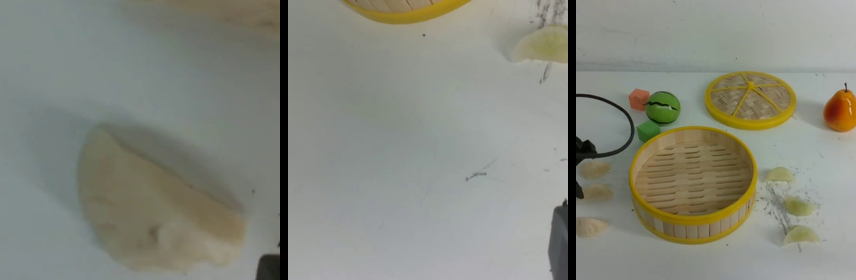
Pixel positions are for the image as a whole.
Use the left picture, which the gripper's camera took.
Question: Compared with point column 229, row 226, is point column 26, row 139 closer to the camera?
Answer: Yes.

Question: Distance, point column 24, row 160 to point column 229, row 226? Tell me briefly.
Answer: My estimate is 7.2 cm.

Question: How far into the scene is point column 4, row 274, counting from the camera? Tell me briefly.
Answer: 18.0 cm.

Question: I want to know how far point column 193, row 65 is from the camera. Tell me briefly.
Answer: It's about 19.5 cm away.

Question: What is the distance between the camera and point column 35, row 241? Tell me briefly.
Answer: It's about 18.2 cm away.

